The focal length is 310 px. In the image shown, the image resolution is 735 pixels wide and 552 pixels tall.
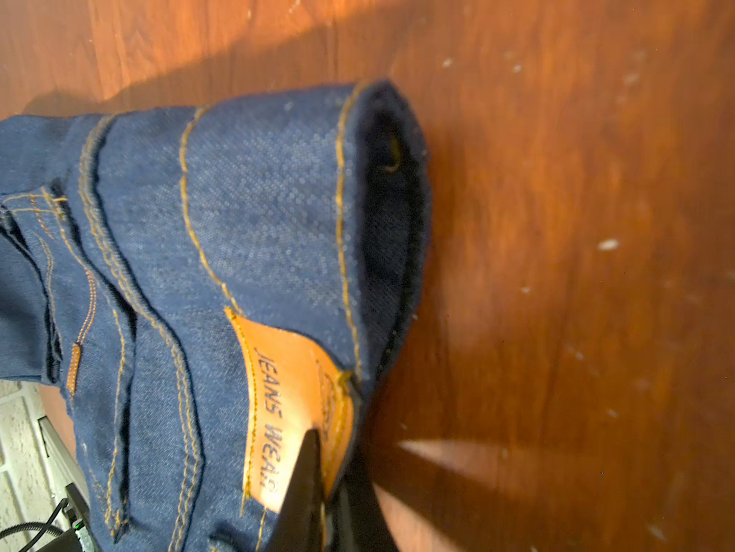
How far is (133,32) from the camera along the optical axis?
0.114m

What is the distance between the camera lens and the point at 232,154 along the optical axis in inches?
2.74

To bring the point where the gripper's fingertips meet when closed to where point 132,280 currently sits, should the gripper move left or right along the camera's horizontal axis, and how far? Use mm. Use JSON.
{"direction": "left", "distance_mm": 81}

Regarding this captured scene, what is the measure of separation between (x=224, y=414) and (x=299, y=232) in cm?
7.9

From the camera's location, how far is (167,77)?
0.348 feet

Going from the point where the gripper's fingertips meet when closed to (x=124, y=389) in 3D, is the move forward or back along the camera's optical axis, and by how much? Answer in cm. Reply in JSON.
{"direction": "forward", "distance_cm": 5.6}

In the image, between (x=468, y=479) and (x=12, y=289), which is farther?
(x=12, y=289)

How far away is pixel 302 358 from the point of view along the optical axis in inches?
3.15

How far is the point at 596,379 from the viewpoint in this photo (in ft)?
0.196

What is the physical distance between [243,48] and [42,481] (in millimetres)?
897

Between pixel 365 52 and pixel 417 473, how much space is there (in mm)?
96

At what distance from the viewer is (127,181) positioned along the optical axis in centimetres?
9.5

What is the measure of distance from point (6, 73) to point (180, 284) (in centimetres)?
32.5

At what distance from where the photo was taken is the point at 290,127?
0.062 metres

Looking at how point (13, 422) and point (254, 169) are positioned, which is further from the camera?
point (13, 422)

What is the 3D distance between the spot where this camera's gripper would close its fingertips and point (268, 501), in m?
0.031

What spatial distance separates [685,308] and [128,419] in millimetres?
212

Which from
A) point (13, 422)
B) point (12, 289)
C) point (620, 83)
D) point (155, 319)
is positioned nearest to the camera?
point (620, 83)

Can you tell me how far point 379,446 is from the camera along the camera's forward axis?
0.289 ft

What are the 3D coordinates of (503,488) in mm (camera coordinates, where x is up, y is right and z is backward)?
(-43, 29, -72)

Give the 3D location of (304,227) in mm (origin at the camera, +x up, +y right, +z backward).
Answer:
(10, -14, -67)

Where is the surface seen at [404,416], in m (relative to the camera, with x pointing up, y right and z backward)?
(-0.033, 0.009, -0.082)

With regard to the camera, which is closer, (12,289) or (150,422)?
(150,422)

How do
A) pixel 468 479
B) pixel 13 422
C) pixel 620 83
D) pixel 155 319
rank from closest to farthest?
pixel 620 83 < pixel 468 479 < pixel 155 319 < pixel 13 422

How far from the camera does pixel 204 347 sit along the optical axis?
4.17 inches

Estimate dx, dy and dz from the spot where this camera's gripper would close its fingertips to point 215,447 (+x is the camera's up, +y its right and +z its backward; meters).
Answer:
(-0.014, -0.047, -0.021)

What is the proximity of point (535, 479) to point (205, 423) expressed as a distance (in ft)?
0.363
